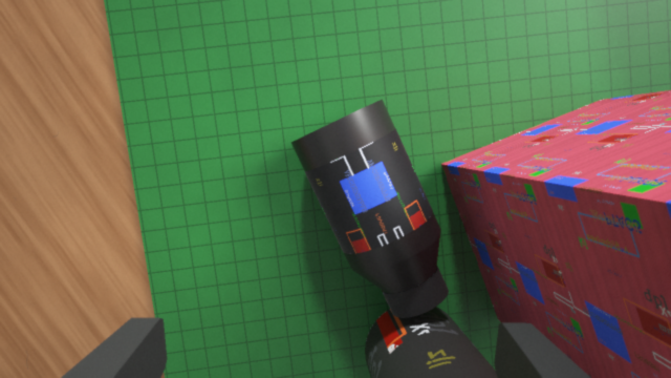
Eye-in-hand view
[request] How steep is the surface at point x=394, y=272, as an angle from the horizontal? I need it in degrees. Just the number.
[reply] 34
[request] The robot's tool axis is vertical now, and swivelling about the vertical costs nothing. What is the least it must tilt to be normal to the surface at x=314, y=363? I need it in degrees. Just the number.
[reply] 0
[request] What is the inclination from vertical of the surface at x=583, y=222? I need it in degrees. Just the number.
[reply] 0
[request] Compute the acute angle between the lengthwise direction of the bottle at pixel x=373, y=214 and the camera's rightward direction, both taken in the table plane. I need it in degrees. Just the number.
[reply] 65
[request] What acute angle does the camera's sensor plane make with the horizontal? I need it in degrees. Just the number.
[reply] 7
